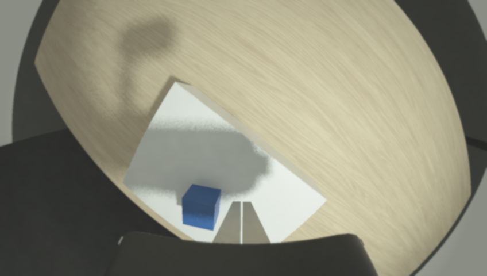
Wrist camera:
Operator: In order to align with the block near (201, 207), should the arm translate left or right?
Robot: left
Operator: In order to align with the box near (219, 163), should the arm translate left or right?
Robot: left
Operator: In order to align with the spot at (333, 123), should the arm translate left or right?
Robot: right
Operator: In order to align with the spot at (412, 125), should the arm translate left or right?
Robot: right
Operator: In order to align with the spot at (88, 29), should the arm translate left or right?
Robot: left
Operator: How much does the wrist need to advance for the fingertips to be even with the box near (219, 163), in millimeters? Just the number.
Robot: 68
